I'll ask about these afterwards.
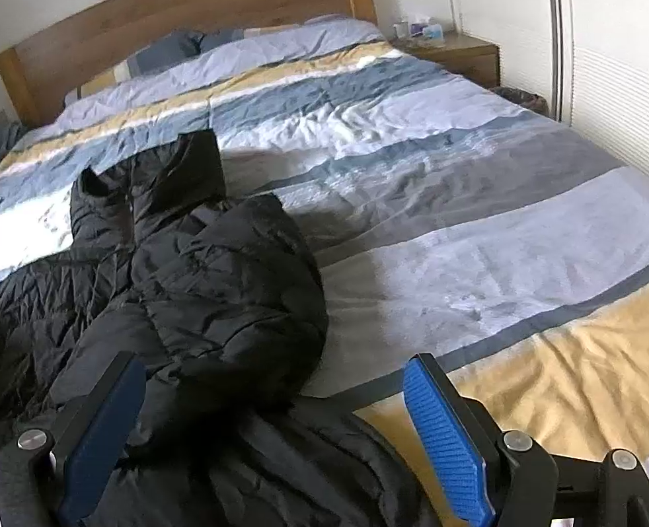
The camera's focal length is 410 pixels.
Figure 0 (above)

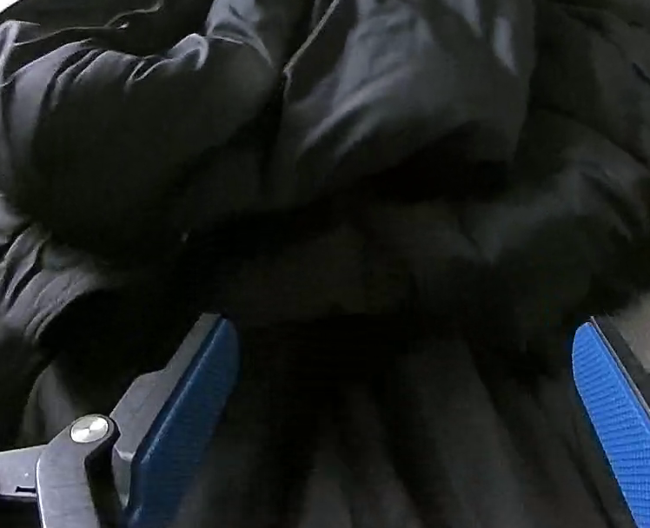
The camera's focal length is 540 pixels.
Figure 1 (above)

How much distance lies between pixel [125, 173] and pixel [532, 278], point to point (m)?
~0.15 meters
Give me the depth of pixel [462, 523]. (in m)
It's roughly 0.16 meters from the lens.
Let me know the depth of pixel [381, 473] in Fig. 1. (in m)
0.18 meters, roughly.
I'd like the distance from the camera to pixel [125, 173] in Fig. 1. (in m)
Around 0.17 meters.
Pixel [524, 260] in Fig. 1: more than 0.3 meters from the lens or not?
no
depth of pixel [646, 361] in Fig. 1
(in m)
Roughly 0.20 meters from the viewpoint.
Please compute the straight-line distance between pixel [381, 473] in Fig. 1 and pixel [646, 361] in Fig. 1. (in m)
That's roughly 0.12 meters.
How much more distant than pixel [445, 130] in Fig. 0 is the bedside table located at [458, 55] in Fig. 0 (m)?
0.91 meters farther.
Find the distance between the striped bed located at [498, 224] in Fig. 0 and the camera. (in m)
About 0.51 meters.
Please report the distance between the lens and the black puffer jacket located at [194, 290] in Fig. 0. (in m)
The camera is 0.38 meters from the black puffer jacket located at [194, 290] in Fig. 0.
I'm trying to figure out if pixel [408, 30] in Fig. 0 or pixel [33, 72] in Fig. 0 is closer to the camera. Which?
Going with pixel [33, 72] in Fig. 0.
